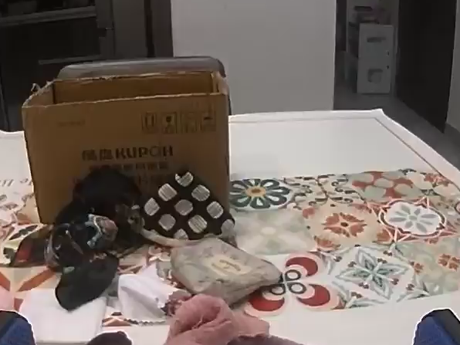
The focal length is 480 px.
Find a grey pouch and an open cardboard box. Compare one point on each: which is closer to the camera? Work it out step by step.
Grey pouch: pixel (223, 272), depth ≈ 45.8 cm
Open cardboard box: pixel (127, 139), depth ≈ 51.6 cm
Depths: 45.8 < 51.6
Answer: grey pouch
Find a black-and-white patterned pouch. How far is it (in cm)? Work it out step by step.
Position in the image: (187, 211)
Edge pixels: (138, 211), (222, 204)
Size in the image = √((222 − 138)² + (211 − 204)²) = 84 px
Actual size ≈ 9.1 cm
Distance from the camera = focal length × actual size / size in the image = 480 × 9.1 / 84 = 52.0 cm
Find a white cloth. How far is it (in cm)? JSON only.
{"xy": [62, 316], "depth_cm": 40.5}
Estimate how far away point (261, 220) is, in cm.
56.6
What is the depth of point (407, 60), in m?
3.504
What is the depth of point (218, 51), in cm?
166.7
